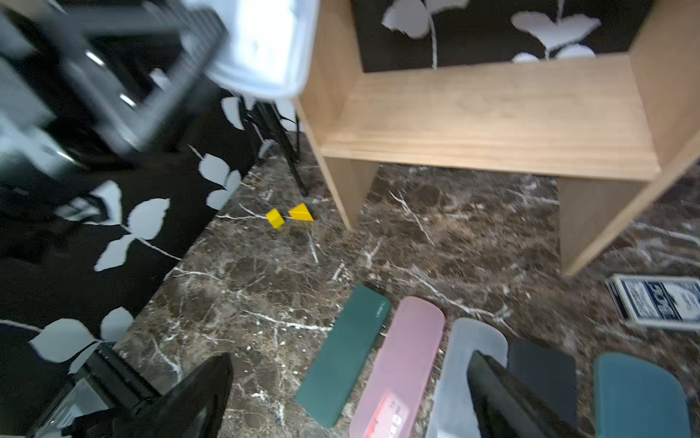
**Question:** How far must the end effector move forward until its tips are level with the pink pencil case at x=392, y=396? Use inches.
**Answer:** roughly 5.9 in

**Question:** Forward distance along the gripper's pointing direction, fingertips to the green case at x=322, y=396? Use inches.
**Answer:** roughly 6.3 in

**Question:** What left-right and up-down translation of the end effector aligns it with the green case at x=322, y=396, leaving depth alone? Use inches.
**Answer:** 1.5 in to the left and 11.4 in down

